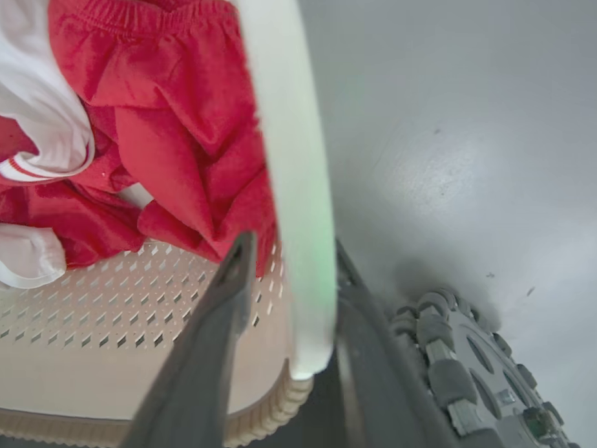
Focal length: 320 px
Q: Estimate the distance from the camera to the spot at pixel (208, 219). Tell me briefly.
A: 8.5 inches or so.
Q: what depth is the spot at pixel (50, 266) at
Tell me briefly.
A: About 10.1 inches.
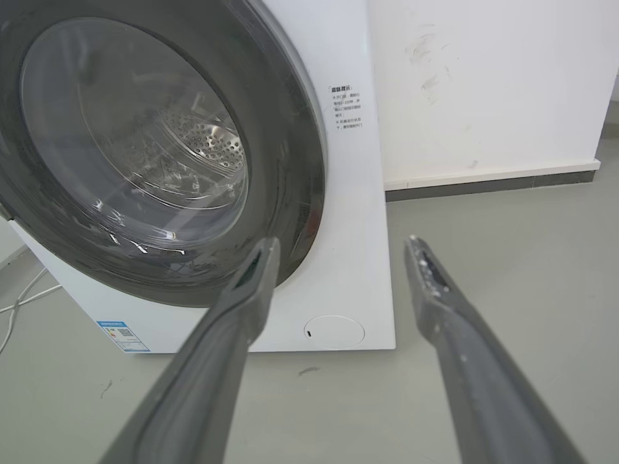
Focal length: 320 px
Q: Estimate the distance from the camera to the spot at pixel (304, 280). Tell me briefly.
A: 21.1 inches or so.
Q: what depth is the spot at pixel (216, 339) at
Tell me briefly.
A: About 3.2 inches.
